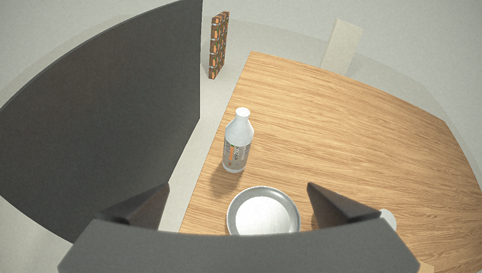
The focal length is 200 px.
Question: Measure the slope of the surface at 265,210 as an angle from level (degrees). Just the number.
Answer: 0

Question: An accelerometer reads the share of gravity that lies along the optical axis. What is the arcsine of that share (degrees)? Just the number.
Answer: 46

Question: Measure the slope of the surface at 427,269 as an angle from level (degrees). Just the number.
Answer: 0

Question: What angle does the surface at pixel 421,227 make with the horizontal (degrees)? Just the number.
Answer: 0

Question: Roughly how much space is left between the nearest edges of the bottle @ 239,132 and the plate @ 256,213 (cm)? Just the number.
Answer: 6.2

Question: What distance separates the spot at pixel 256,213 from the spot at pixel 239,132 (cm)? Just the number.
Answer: 19.9

